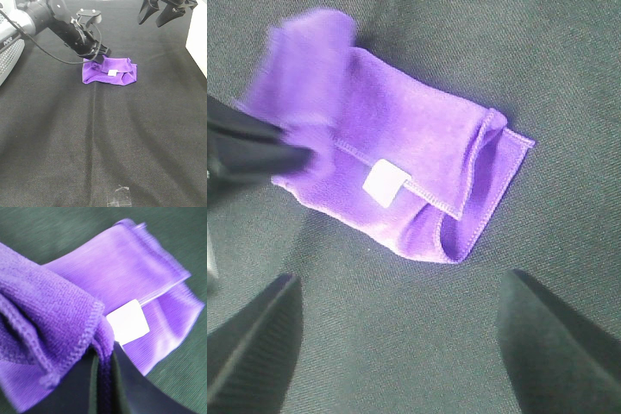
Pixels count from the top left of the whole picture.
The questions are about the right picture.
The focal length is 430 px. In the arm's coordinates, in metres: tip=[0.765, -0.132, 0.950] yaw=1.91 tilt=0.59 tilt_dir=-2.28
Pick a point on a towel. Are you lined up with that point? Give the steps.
Towel: pixel (406, 172)
Spot straight below the gripper: (478, 274)
Error right in the image ≈ -0.043 m
Error up in the image ≈ 0.069 m
Image right, in the arm's axes = (cos(yaw), sin(yaw)) = (cos(1.91), sin(1.91)) = (-0.333, 0.943)
Image up, in the arm's axes = (-sin(yaw), cos(yaw)) = (-0.943, -0.333)
Move = error right × image right + error up × image up = -0.043 × (-0.333, 0.943) + 0.069 × (-0.943, -0.333) = (-0.051, -0.064) m
Goal = tip + move = (0.765, -0.132) + (-0.051, -0.064) = (0.714, -0.196) m
Length of the move = √((-0.051)² + (-0.064)²) = 0.082 m
Lined up (within 0.02 m)? 0.082 ≥ 0.02, so no
